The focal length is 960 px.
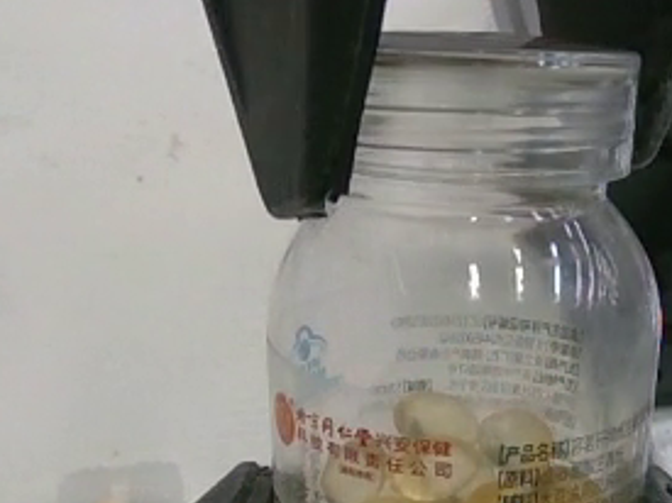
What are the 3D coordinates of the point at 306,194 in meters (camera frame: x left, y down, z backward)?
(0.003, -0.006, -0.107)

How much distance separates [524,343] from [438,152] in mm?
23

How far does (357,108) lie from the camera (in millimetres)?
101

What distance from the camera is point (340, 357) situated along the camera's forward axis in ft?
0.353

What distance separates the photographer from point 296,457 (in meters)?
0.114

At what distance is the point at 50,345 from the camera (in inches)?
15.41

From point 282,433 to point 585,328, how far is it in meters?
0.039

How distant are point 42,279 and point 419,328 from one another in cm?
33.5

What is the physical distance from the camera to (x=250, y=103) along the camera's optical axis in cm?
10.8

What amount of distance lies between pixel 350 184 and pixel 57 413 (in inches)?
11.43

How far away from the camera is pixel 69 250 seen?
42.4 centimetres

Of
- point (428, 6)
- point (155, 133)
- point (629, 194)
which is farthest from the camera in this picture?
point (428, 6)

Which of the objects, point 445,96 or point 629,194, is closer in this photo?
point 445,96

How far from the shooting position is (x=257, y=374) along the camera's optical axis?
38.1cm

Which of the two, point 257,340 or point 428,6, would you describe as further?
point 428,6

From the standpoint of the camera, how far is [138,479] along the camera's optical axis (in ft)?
1.072

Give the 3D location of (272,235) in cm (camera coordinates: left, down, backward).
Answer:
(2.6, -0.6, -42.9)

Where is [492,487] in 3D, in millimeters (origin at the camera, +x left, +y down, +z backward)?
(-17, 26, -104)

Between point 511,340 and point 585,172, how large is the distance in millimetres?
20

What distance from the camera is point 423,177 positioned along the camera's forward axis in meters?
0.103

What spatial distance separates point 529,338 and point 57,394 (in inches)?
11.92

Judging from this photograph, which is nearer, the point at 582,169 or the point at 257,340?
the point at 582,169

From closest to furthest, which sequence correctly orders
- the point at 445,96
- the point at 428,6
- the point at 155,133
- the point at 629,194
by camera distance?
the point at 445,96 < the point at 629,194 < the point at 155,133 < the point at 428,6
